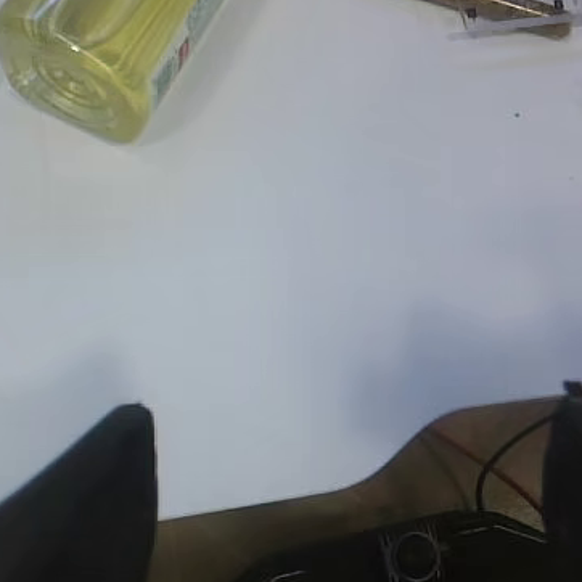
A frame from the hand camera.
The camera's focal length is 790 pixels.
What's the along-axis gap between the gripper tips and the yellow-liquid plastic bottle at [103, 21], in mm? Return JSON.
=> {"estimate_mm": 201}
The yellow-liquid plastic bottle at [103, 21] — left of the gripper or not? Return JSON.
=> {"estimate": true}
